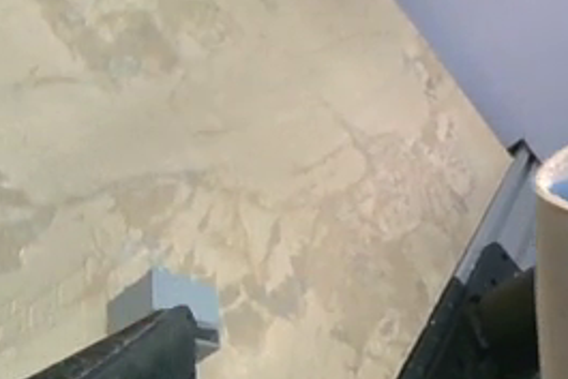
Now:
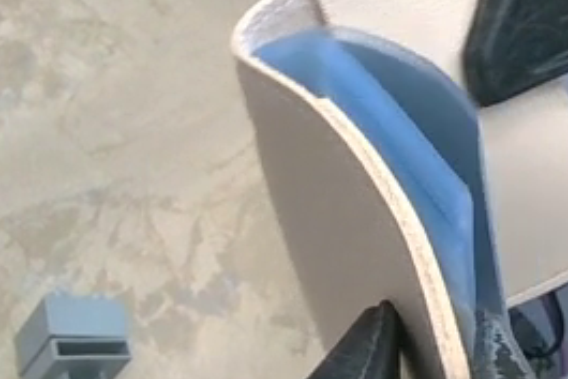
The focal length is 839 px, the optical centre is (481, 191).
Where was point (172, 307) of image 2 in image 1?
[247, 301]
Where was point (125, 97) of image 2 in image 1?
[229, 85]
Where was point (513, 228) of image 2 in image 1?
out of view
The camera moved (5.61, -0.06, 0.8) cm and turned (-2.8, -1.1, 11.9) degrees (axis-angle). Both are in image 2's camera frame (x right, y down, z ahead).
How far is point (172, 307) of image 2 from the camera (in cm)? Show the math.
Same point in image 1: (247, 301)
Lens distortion: small
With the camera's turn undone = (247, 301) rotated by (2.8, 1.1, -11.9) degrees = (289, 303)
Disparity in x = 289 − 172 = 117 px
Pixels from centre = 289 − 481 = -192 px
Depth = (focal length × move right − pixels from centre × move ahead) ÷ disparity = (839 × 5.61 − (-192) × 0.8) ÷ 117 = (4706.79 − (-153.6)) ÷ 117 = 4860.39 ÷ 117 = 41.5 cm
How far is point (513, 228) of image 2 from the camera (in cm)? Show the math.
Same point in image 1: out of view, so can't triangulate
Estimated depth ≈ 20.0 cm
